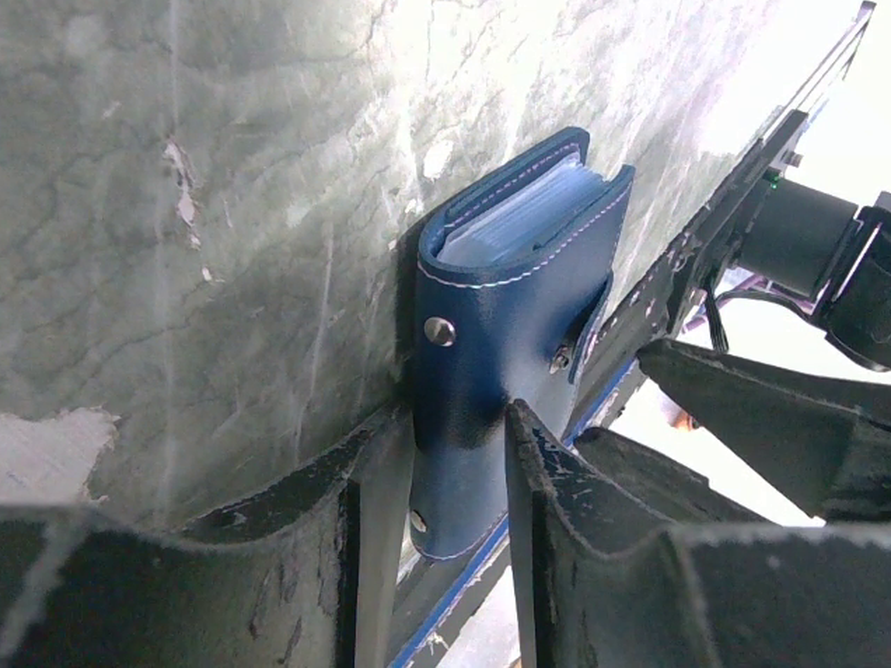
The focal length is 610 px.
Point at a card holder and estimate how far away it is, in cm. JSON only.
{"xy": [507, 314], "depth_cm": 12.3}
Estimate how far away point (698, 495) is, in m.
0.13
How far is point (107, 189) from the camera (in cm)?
6.9
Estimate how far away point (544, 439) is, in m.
0.11
